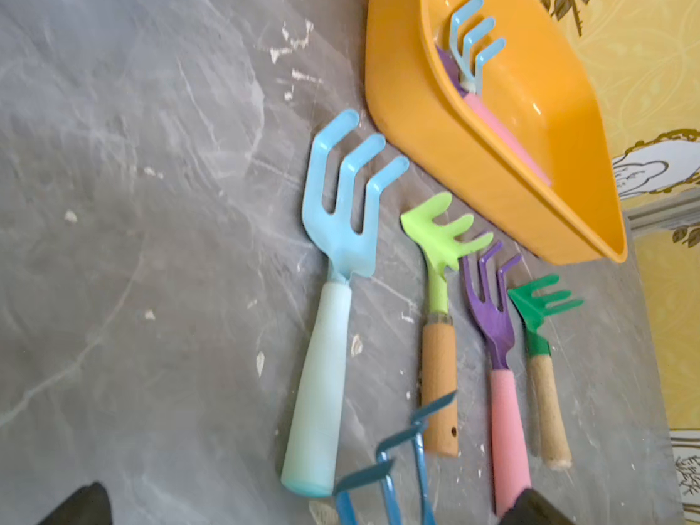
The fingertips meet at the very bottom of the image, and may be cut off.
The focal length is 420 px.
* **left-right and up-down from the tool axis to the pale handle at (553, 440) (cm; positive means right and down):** [21.2, 18.6]
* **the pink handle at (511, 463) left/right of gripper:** right
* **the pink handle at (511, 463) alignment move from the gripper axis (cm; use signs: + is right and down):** [15.6, 16.9]
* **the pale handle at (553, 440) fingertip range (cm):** 34.0
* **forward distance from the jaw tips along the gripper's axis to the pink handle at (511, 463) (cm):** 15.4
